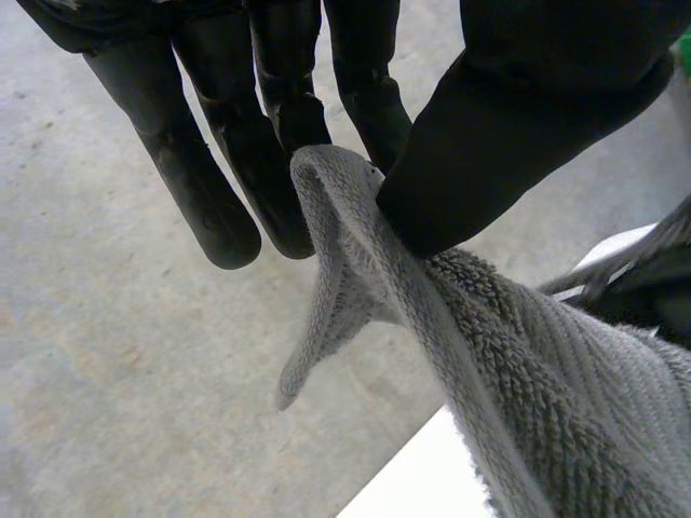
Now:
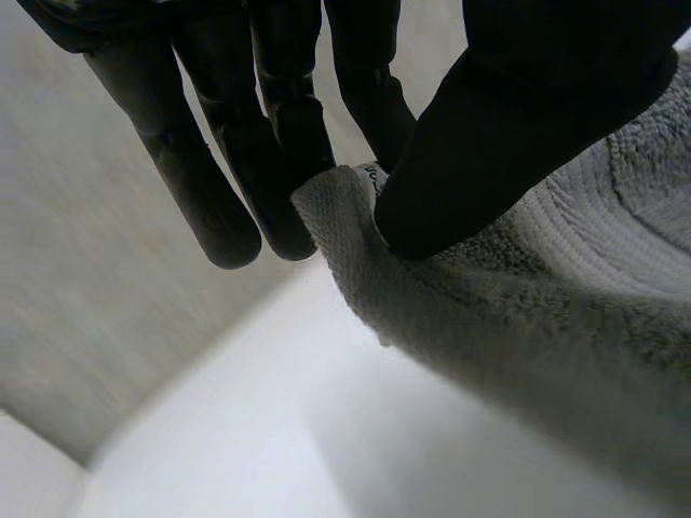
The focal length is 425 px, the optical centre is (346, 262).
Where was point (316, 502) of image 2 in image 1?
out of view
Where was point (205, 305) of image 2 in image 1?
out of view
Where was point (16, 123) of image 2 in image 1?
[114, 412]
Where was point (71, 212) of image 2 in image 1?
[142, 481]
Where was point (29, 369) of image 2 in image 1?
out of view
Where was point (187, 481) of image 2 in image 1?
out of view
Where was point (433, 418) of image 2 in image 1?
out of view
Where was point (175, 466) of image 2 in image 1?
out of view
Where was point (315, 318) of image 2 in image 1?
out of view
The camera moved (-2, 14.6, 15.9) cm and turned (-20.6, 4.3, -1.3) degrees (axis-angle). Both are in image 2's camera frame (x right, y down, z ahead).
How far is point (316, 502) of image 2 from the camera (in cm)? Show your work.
Match in image 1: out of view, so can't triangulate
Depth by eye ≈ 26.5 cm
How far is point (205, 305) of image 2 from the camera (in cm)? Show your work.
Match in image 1: out of view, so can't triangulate
Depth by eye ≈ 59.4 cm
